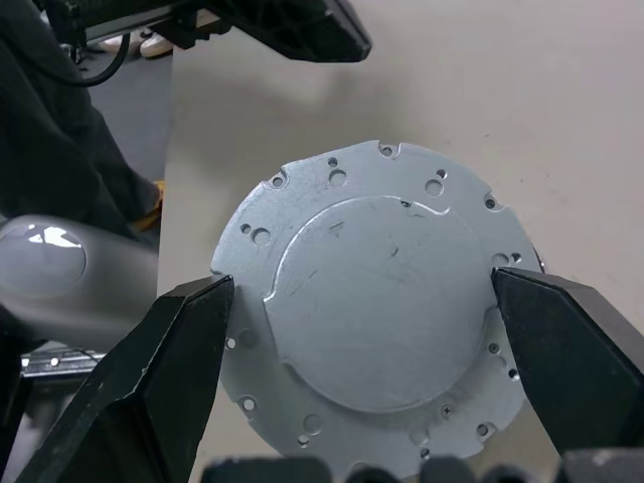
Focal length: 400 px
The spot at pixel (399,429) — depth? 0.093 metres
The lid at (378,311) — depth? 0.097 metres
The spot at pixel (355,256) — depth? 0.099 metres
